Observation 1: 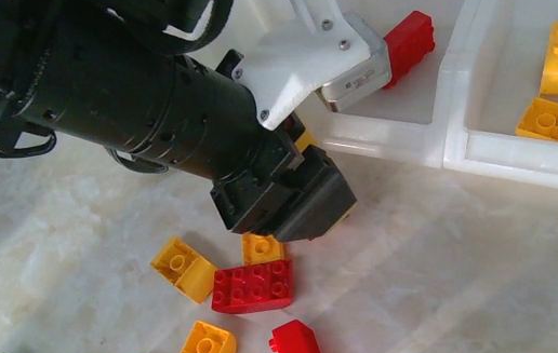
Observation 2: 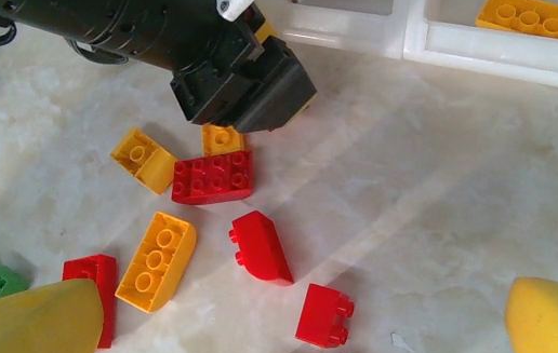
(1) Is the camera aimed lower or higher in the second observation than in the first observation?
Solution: Lower.
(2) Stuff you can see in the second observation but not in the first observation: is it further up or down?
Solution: Down.
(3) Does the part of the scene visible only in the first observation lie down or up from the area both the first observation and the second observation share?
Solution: Up.
